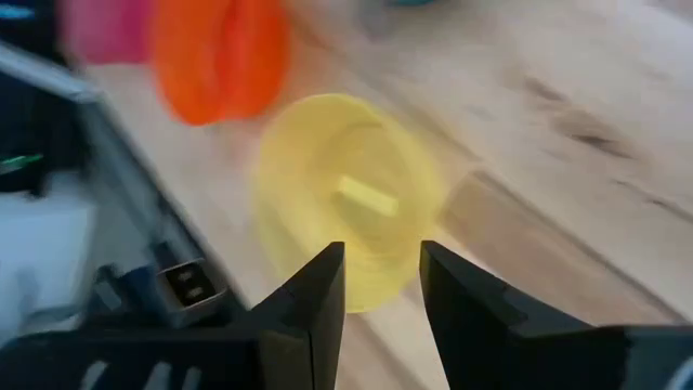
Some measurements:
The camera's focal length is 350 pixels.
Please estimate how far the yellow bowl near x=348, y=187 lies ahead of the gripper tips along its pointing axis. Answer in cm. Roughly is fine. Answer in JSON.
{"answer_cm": 13}
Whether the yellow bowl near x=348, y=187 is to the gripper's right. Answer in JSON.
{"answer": false}
